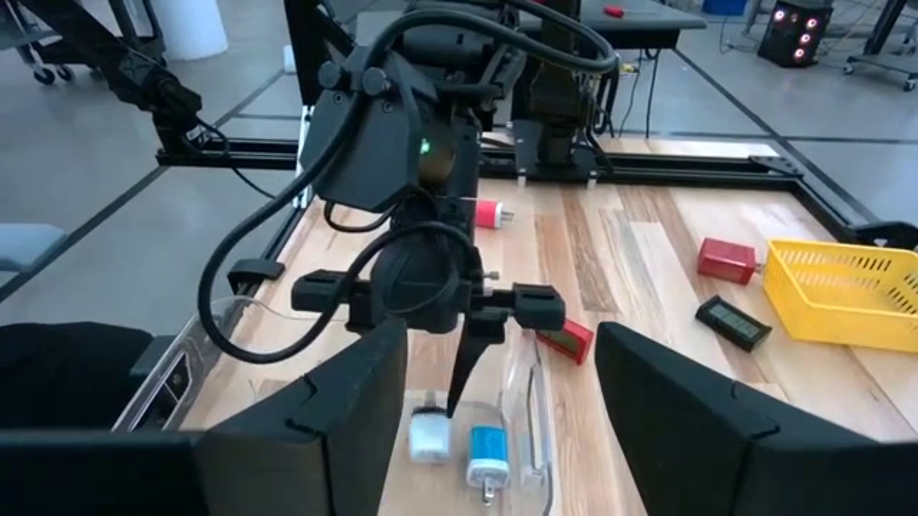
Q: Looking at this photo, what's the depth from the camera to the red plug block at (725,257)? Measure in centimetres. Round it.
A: 54
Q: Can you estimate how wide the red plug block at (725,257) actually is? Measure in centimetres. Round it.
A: 4
